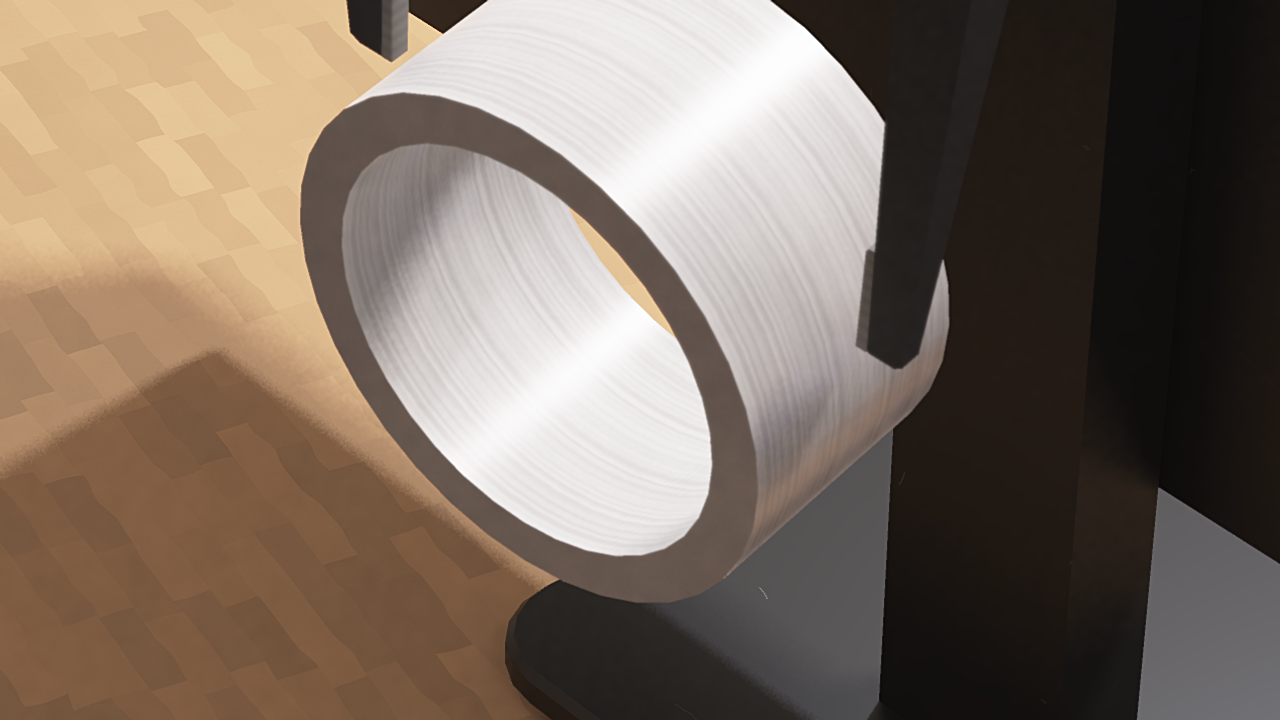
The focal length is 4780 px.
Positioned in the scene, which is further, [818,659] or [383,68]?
[383,68]

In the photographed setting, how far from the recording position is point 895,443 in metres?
1.034

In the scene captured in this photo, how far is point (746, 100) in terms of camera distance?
0.725 m

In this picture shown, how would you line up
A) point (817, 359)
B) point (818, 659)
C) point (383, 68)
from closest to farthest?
point (817, 359)
point (818, 659)
point (383, 68)

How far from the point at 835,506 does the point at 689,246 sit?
16.94 inches

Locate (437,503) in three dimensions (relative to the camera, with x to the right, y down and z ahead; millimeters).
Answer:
(-49, 35, 1152)

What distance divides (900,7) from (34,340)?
0.570 meters

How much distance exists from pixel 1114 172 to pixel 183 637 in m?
0.274

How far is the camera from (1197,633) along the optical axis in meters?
1.097

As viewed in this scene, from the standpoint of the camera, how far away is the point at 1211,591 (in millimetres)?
1110

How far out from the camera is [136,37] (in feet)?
4.364

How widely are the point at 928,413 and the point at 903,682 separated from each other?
2.95 inches

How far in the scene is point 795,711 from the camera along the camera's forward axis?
1.072 meters

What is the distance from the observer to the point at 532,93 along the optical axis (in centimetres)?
72.0

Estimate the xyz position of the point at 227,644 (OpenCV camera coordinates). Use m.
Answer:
(-0.095, 0.066, 1.105)

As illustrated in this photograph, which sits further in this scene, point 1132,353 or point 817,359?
point 1132,353

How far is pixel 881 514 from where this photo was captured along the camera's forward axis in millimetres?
1133

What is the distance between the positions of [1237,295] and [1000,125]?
0.059 meters

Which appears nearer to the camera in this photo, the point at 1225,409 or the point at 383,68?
the point at 1225,409

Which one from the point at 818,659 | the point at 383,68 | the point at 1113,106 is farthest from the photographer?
the point at 383,68

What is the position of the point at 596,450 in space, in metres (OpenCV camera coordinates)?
(-0.007, 0.015, 0.785)

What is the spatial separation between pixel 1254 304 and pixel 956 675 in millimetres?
127

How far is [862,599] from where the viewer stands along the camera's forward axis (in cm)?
110.6
